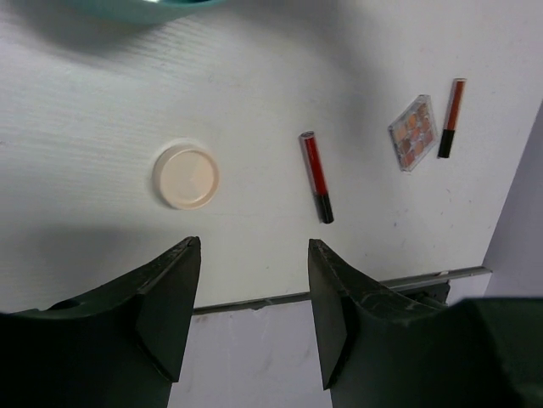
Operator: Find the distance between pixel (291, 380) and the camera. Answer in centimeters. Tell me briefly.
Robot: Pixel (291, 380) has a depth from the camera of 42.3 cm.
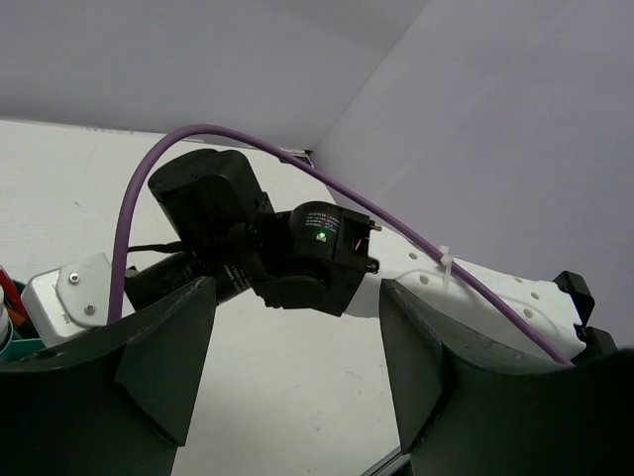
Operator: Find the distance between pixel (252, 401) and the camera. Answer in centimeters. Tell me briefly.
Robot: Pixel (252, 401) has a depth from the camera of 56.0 cm.
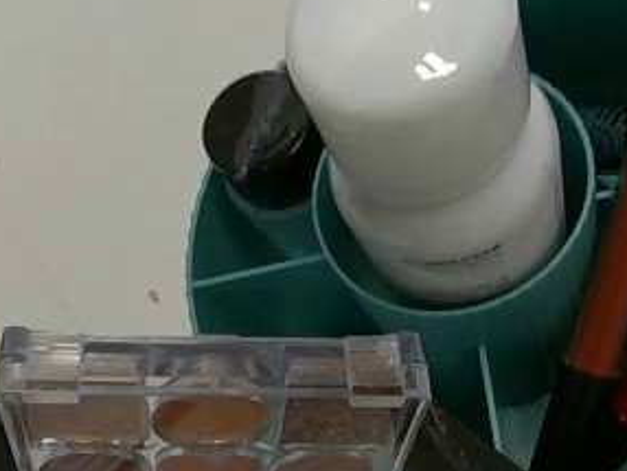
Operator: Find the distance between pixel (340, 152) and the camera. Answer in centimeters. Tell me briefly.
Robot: Pixel (340, 152) has a depth from the camera of 14.5 cm.
